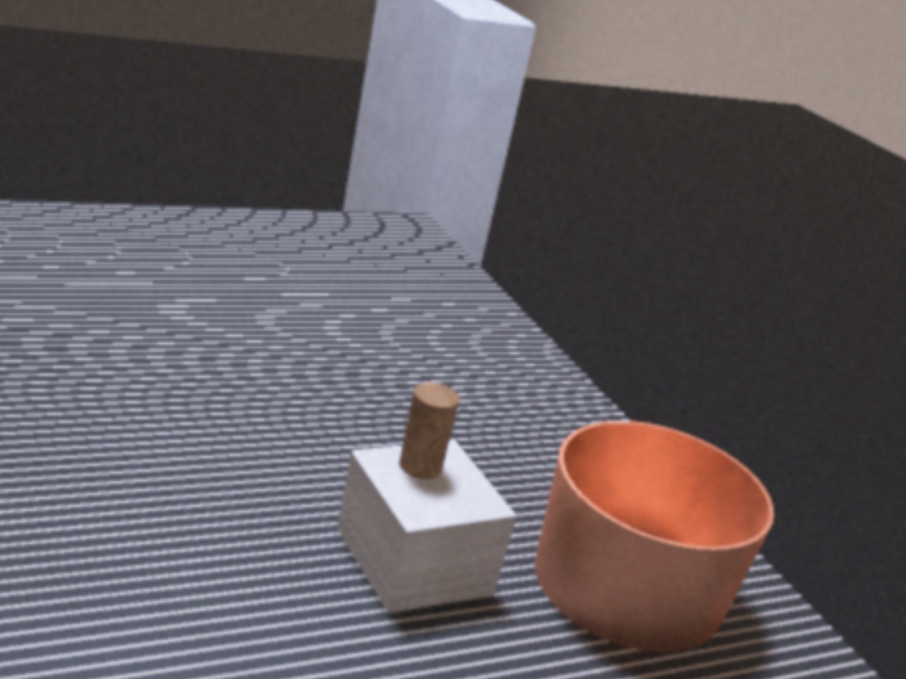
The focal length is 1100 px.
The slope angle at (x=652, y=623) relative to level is 86 degrees.
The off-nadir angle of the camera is 64 degrees.
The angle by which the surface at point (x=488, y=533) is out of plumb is 0 degrees.
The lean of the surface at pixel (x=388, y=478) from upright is 90 degrees.
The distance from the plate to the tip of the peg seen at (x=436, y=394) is 4.5 cm.
